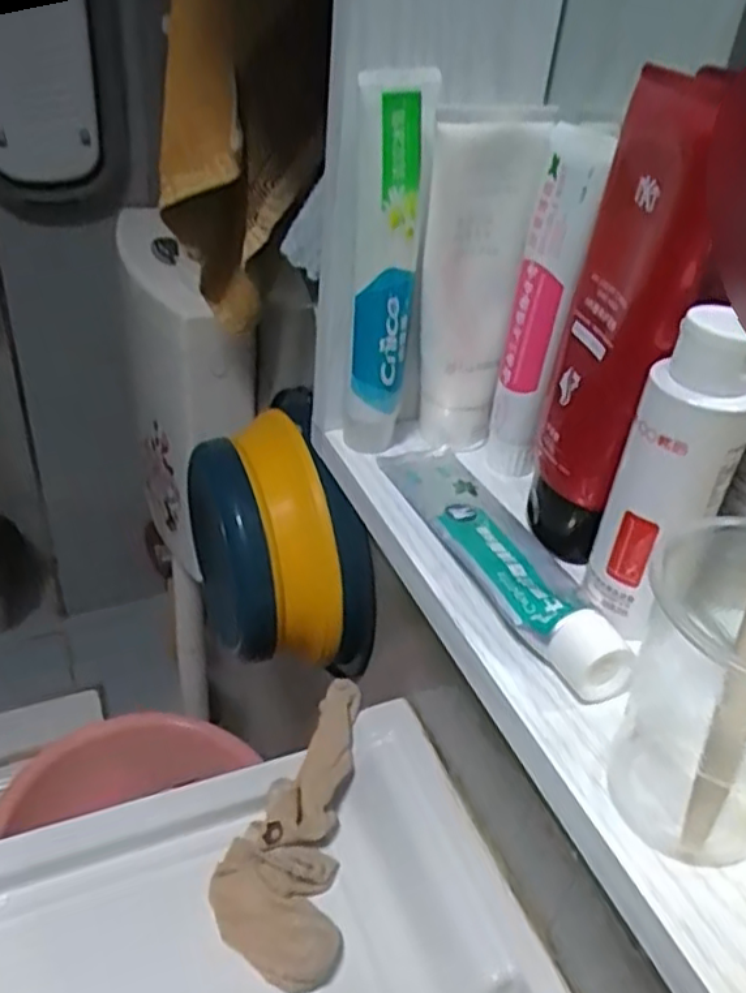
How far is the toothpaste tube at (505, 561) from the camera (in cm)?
34.4
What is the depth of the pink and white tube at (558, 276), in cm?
36.7
